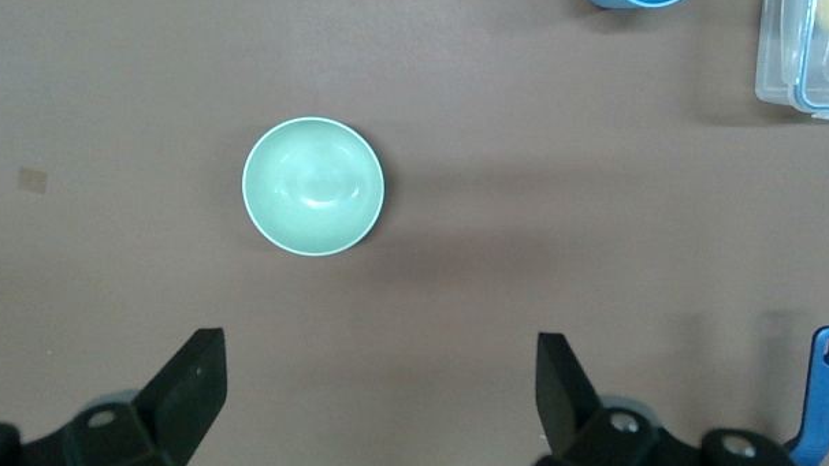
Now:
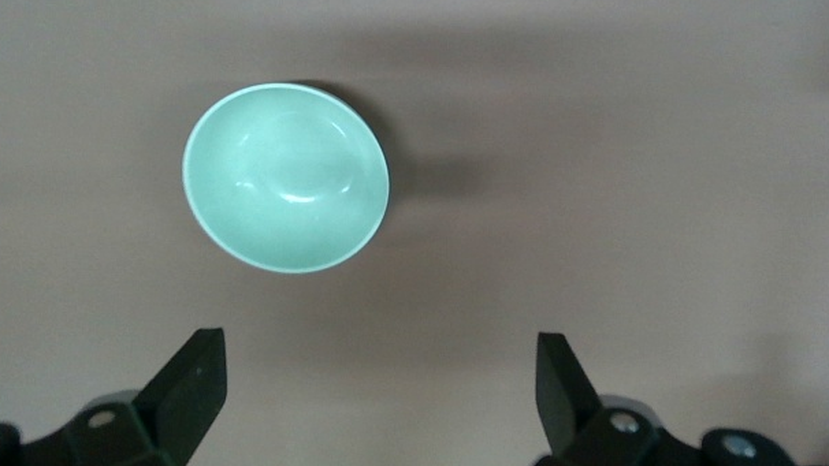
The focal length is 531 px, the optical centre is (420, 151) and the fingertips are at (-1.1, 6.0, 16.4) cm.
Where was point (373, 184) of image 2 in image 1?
[373, 190]
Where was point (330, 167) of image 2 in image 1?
[343, 180]
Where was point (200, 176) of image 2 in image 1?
[253, 184]
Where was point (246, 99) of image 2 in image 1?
[288, 129]
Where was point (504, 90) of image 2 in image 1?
[464, 126]
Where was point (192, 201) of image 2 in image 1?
[246, 202]
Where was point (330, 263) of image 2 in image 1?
[342, 244]
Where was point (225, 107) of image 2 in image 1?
[273, 134]
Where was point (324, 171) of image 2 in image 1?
[339, 183]
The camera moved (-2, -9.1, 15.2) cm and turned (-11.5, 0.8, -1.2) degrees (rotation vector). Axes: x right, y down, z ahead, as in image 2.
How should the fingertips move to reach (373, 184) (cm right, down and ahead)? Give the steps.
Match in image 1: (373, 190)
Lens distortion: small
With the camera's turn undone = (373, 190) rotated by (11.5, -0.8, 1.2) degrees = (366, 82)
Shift in y = 82 − 184 = -102 px
Pixels from centre = 82 − 151 = -69 px
Depth = (focal length × move down − pixels from centre × move ahead) ÷ shift = (531 × (-9.1) − (-69) × 15.2) ÷ (-102) = (-4832.1 − (-1048.8)) ÷ (-102) = -3783.3 ÷ (-102) = 37.1 cm
Right of the camera = (x − centre x) × depth ÷ focal length = (373 − 420) × 37.1 ÷ 531 = -3.3 cm
Down from the camera = (y − centre y) × depth ÷ focal length = (184 − 151) × 37.1 ÷ 531 = 2.3 cm
Offset = (right, down, depth) − fingertips = (-3.3, 2.3, 37.1) − (-1.1, 6.0, 16.4) = (-2.2, -3.7, 20.7) cm
Between the fingers? no
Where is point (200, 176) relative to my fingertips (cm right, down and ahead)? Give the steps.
Match in image 1: (253, 184)
Lens distortion: small
With the camera's turn undone = (253, 184) rotated by (11.5, -0.8, 1.2) degrees = (244, 73)
Shift in y = 73 − 176 = -103 px
Pixels from centre = 73 − 151 = -78 px
Depth = (focal length × move down − pixels from centre × move ahead) ÷ shift = (531 × (-9.1) − (-78) × 15.2) ÷ (-103) = (-4832.1 − (-1185.6)) ÷ (-103) = -3646.5 ÷ (-103) = 35.4 cm
Right of the camera = (x − centre x) × depth ÷ focal length = (200 − 420) × 35.4 ÷ 531 = -14.7 cm
Down from the camera = (y − centre y) × depth ÷ focal length = (176 − 151) × 35.4 ÷ 531 = 1.7 cm
Offset = (right, down, depth) − fingertips = (-14.7, 1.7, 35.4) − (-1.1, 6.0, 16.4) = (-13.6, -4.3, 19.0) cm
Between the fingers? no
